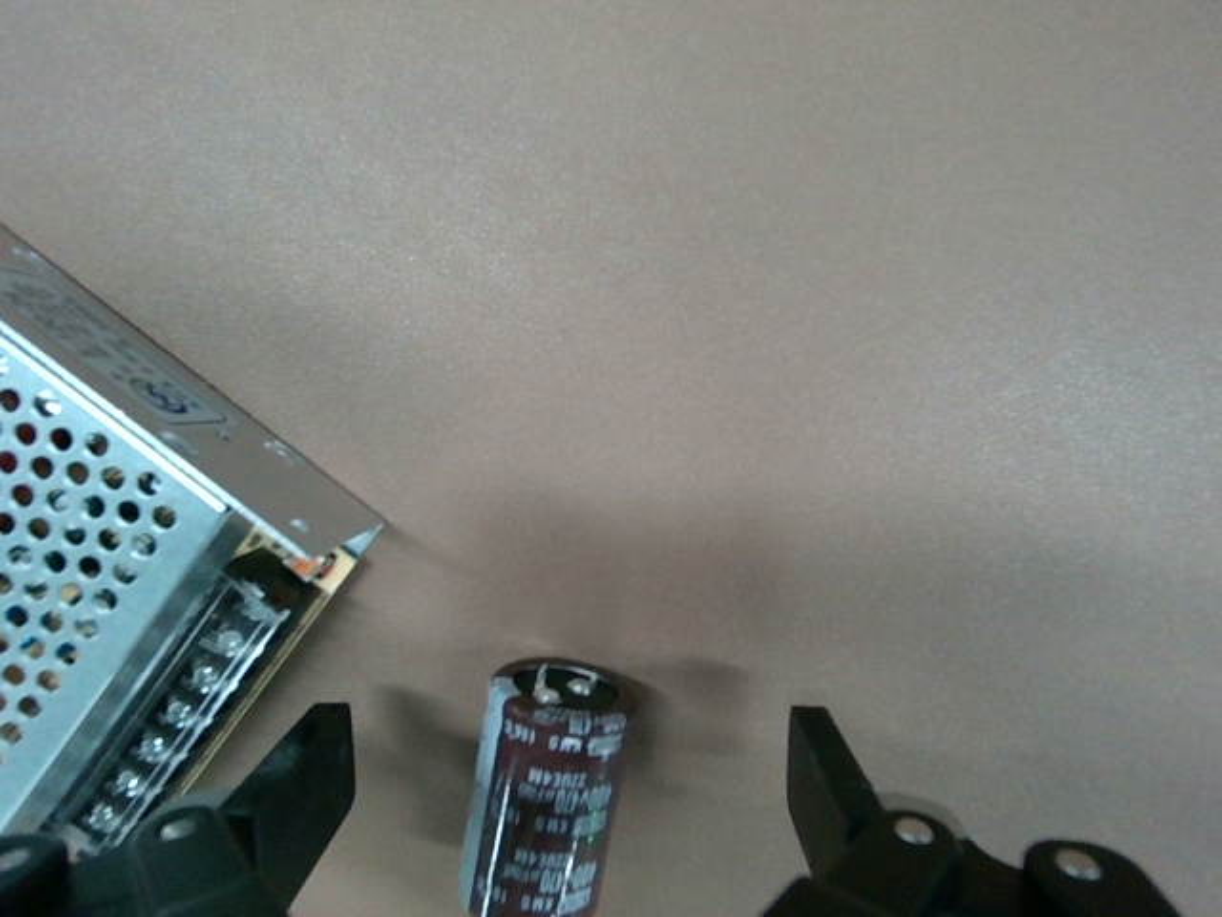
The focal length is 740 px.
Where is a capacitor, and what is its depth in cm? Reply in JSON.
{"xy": [548, 768], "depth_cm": 13.8}
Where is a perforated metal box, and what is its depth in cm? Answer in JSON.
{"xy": [176, 545], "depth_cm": 12.3}
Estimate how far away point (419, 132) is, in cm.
15.3
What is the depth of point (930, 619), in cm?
16.0
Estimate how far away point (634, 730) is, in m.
0.165
